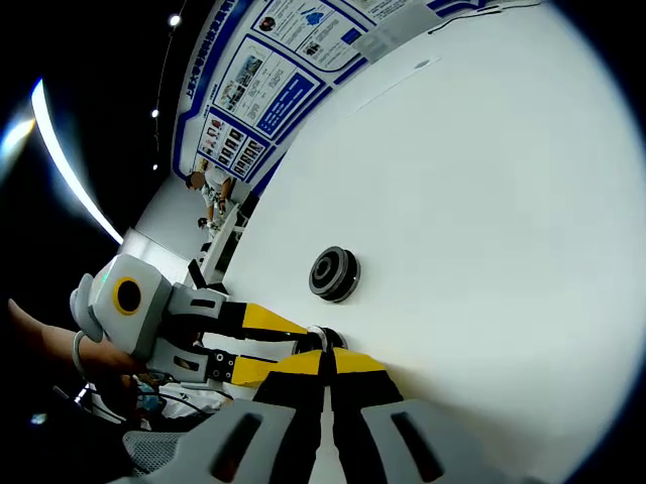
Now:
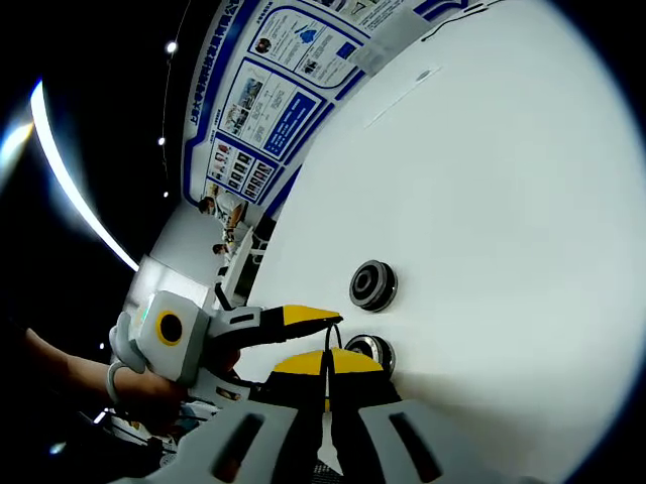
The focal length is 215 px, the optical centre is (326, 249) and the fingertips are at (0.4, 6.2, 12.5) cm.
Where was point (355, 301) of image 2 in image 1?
[314, 290]
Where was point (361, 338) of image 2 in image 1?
[313, 329]
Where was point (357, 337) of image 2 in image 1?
[310, 327]
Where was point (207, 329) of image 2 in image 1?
[168, 301]
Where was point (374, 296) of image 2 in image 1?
[333, 285]
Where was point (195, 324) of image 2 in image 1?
[155, 294]
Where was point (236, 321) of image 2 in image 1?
[197, 304]
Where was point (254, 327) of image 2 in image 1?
[213, 317]
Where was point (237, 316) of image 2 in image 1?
[199, 298]
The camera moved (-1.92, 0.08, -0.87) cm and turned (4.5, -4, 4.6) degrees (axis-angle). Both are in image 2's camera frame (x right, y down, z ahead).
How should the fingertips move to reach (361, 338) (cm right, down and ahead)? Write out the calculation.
Match in image 1: (313, 329)
Lens distortion: too large to triangulate
Depth ≈ 14.7 cm
Right of the camera ≈ 2.6 cm
Down from the camera ≈ 6.6 cm
Offset = (right, down, depth) - fingertips = (2.6, 6.6, 14.7) - (0.4, 6.2, 12.5) = (2.2, 0.4, 2.2) cm
Would the fingertips close on that exact spot? no
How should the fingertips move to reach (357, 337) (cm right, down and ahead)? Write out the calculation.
Match in image 1: (310, 327)
Lens distortion: too large to triangulate
Depth ≈ 15.1 cm
Right of the camera ≈ 2.3 cm
Down from the camera ≈ 6.6 cm
Offset = (right, down, depth) - fingertips = (2.3, 6.6, 15.1) - (0.4, 6.2, 12.5) = (1.9, 0.4, 2.6) cm
Would the fingertips close on that exact spot? no
